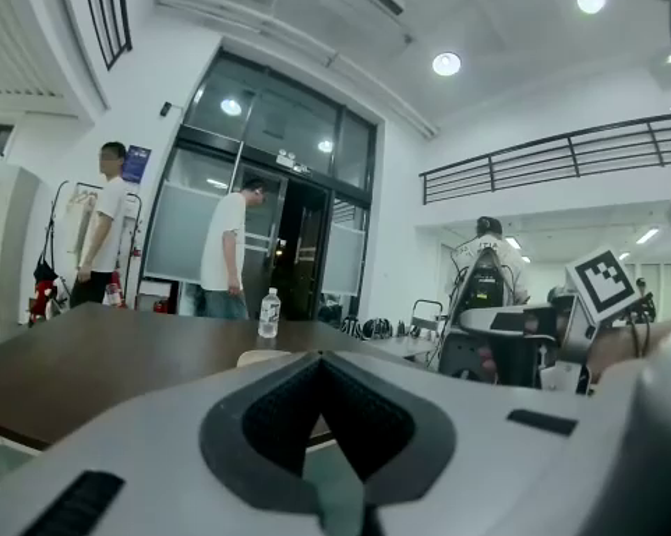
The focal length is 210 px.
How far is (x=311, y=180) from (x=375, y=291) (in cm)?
221.0

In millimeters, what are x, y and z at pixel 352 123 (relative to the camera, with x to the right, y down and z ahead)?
(404, -3023, 3842)

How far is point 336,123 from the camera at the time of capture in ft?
12.026

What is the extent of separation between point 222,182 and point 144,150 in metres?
1.138

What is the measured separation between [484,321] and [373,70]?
5035 millimetres

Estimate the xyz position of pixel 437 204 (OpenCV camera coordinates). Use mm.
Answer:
(2118, -1270, 4038)

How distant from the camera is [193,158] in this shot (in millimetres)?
2346

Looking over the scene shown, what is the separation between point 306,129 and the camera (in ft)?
10.961

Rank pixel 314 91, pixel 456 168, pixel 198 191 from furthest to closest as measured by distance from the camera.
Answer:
pixel 456 168 → pixel 314 91 → pixel 198 191

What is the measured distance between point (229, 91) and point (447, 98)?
443.9cm

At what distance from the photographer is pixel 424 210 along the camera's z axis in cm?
423.9

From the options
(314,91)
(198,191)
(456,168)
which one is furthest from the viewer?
(456,168)

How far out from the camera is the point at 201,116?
236.6 cm

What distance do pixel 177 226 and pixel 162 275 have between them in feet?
2.248

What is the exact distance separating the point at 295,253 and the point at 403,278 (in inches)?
86.01

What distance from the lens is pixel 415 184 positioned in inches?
171.24

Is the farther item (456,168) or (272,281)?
(456,168)

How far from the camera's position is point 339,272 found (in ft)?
12.410

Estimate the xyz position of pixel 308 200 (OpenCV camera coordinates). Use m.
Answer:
(-0.459, -1.192, 3.556)

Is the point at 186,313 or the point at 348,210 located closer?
the point at 186,313

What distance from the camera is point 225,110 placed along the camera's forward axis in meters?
2.548

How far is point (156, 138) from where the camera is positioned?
1.780 metres

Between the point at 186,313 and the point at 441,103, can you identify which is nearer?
the point at 186,313
